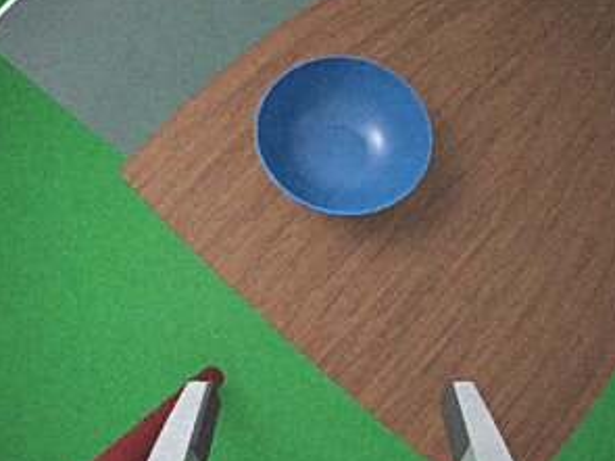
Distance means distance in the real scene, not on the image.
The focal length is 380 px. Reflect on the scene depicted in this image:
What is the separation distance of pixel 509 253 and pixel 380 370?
0.223m

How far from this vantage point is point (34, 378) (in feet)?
4.018

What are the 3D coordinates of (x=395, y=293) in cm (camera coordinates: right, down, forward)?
(10.1, 7.1, 41.9)

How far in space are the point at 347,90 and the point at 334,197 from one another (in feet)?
0.430

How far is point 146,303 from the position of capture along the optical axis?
4.250 ft

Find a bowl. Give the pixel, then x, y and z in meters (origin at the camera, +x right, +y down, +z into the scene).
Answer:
[342,136], at (0.042, -0.114, 0.444)

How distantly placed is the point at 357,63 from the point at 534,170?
282 mm

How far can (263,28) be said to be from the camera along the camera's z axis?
38.76 inches

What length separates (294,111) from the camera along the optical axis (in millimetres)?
427

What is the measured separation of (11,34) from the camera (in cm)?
40.4

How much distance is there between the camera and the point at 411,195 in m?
0.439

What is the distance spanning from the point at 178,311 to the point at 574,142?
50.53 inches

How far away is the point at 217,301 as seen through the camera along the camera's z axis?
1.305m

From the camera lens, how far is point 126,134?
0.865m

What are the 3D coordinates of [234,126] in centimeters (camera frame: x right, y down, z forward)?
(-9.0, -13.0, 44.7)
